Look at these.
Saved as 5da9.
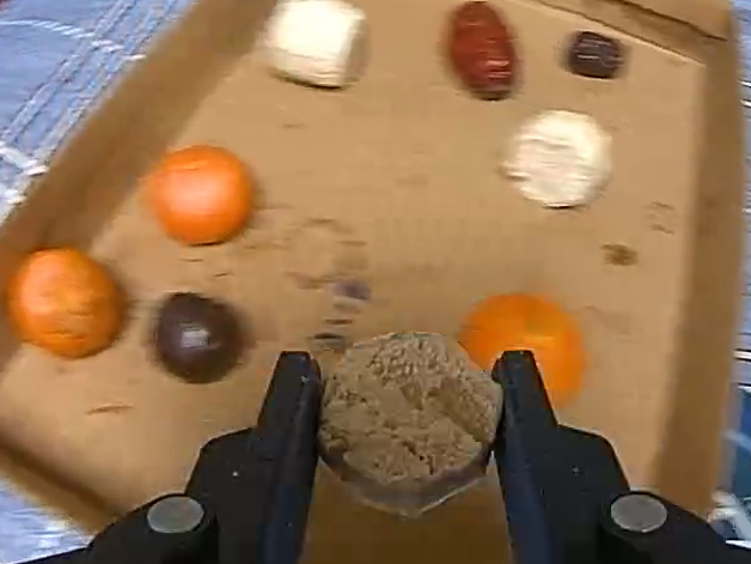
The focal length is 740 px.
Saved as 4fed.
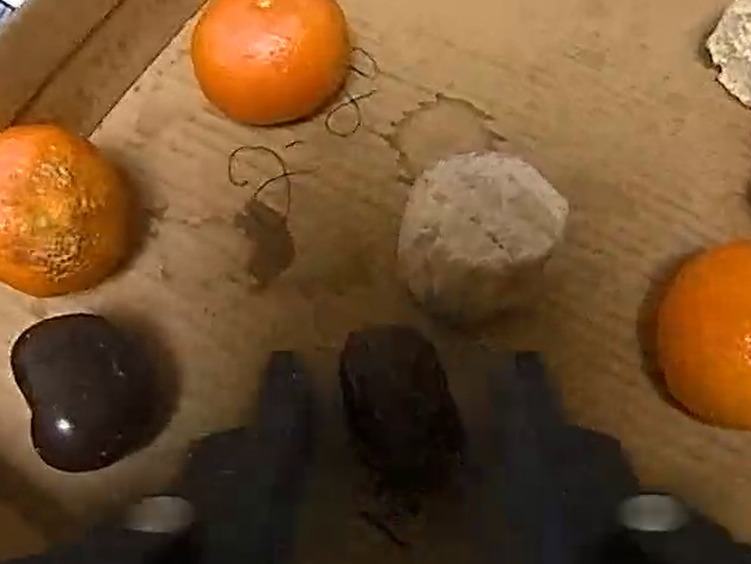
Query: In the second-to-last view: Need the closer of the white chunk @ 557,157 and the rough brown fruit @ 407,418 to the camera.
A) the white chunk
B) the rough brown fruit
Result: B)
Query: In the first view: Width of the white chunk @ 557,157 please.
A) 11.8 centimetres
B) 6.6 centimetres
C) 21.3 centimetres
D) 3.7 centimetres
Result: D)
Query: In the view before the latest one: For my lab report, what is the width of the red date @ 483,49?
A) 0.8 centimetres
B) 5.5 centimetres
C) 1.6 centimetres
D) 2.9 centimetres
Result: D)
